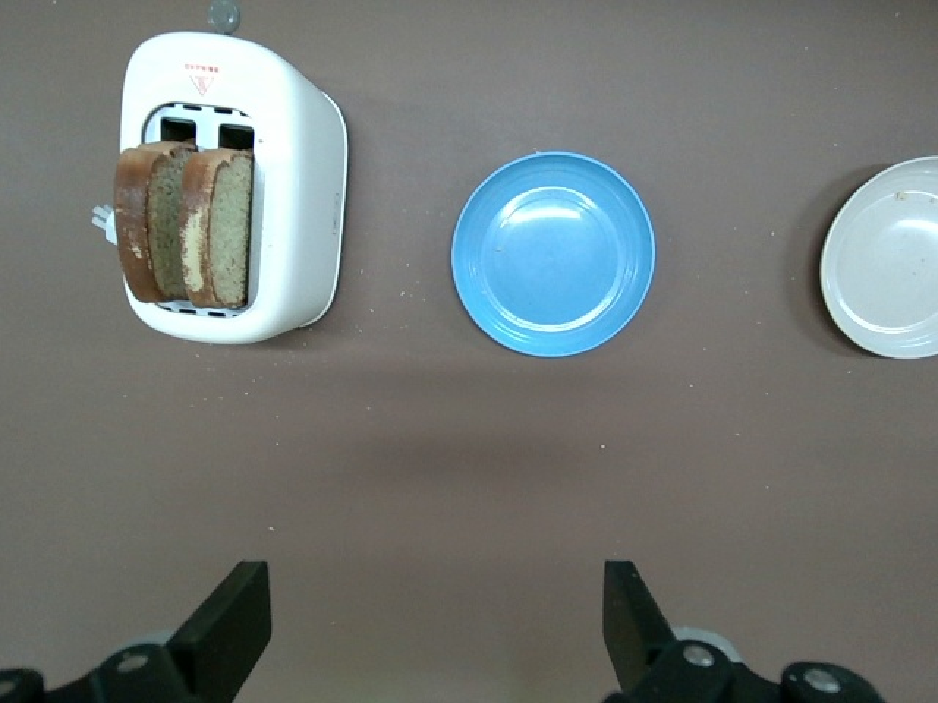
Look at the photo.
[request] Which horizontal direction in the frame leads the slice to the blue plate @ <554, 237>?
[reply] right
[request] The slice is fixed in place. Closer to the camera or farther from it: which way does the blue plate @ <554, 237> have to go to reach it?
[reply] closer
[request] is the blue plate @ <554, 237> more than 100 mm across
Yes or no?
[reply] Yes
